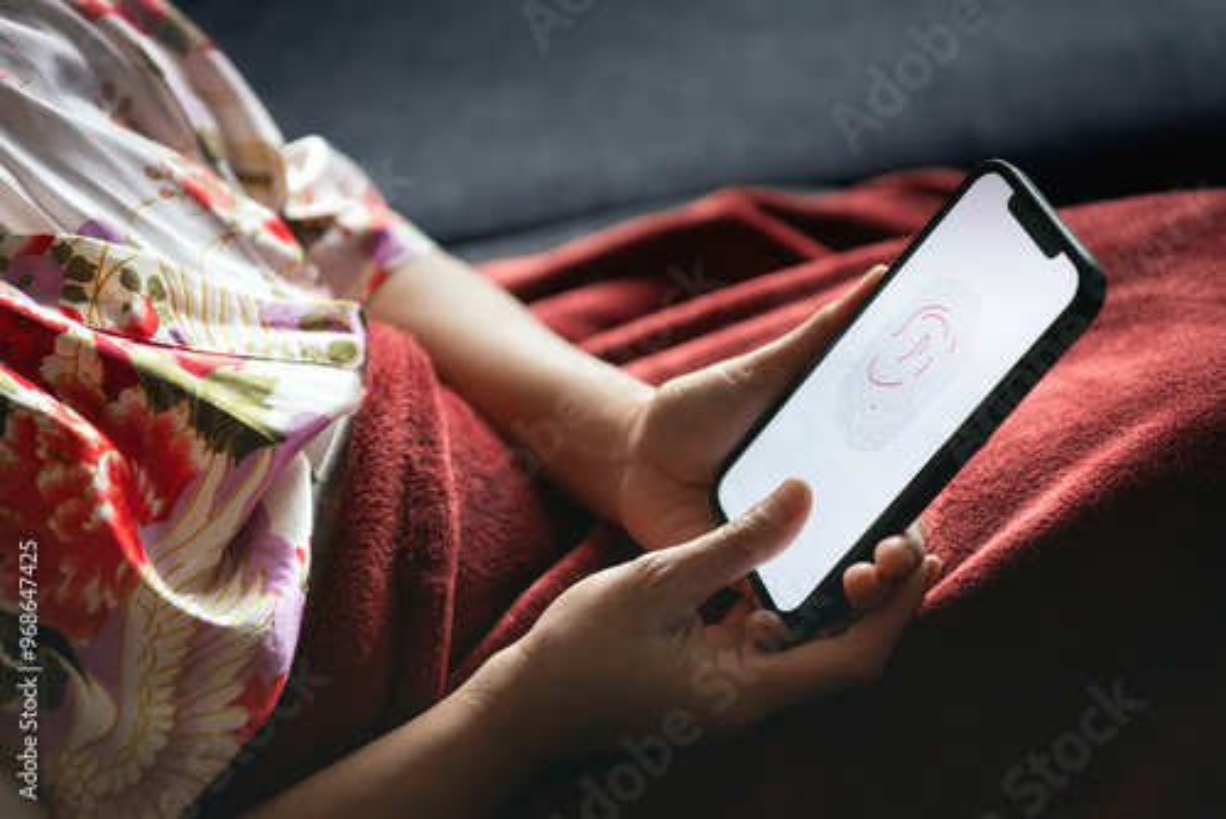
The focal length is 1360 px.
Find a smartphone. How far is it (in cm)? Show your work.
Location: (915, 386)
Opposite edges: (753, 587), (1048, 204)
Apparent size = √((1048 - 753)² + (587 - 204)²) = 483 px
Physical size ≈ 13.3 cm
Depth = focal length · physical size / apparent size = 1360 · 13.3 / 483 = 37.4 cm
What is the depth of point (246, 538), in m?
0.366
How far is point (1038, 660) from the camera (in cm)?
36.0
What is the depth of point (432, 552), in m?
0.383
